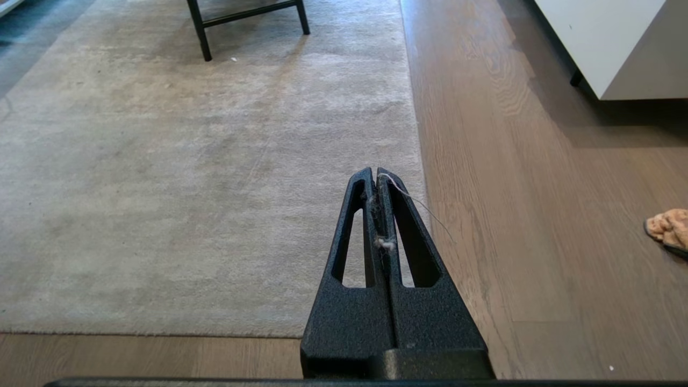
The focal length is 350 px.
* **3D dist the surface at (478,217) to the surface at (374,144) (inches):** 14
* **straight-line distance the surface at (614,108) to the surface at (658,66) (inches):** 9
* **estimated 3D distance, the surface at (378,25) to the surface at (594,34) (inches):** 30
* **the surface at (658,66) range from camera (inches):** 33
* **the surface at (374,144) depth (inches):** 40
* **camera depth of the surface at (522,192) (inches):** 35
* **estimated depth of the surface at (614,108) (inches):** 42
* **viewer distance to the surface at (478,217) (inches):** 33
